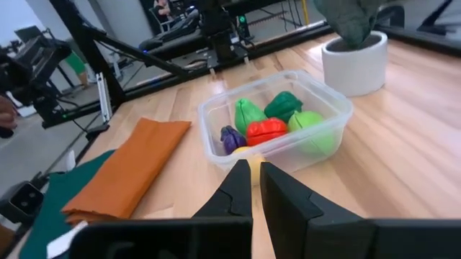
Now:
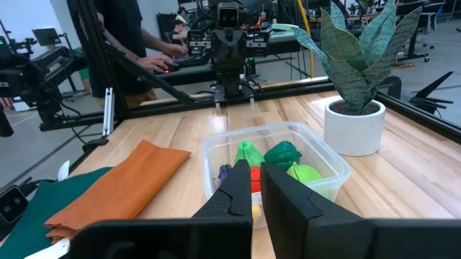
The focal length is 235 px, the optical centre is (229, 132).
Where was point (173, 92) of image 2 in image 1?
[166, 66]
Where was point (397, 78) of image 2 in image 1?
[399, 7]
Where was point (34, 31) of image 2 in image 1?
[16, 32]
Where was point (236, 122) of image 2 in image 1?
[233, 84]
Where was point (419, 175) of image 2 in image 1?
[430, 102]
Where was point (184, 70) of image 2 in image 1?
[173, 42]
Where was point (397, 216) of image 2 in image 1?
[409, 146]
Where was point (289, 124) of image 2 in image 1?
[285, 74]
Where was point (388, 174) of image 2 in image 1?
[396, 107]
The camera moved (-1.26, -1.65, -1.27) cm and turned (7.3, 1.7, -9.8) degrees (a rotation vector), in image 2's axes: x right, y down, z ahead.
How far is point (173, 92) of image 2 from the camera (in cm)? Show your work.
Same point in image 1: (166, 66)
Lens distortion: small
With the camera's turn undone = (166, 66) rotated by (-7.3, -1.7, 9.8) degrees = (170, 87)
Disparity in y = 87 − 92 = -5 px, too small to triangulate
Estimated depth ≈ 72.4 cm
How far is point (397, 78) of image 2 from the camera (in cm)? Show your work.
Same point in image 1: (399, 7)
Lens distortion: small
With the camera's turn undone = (399, 7) rotated by (-7.3, -1.7, 9.8) degrees = (396, 72)
Disparity in y = 72 − 78 = -6 px, too small to triangulate
Estimated depth ≈ 62.9 cm
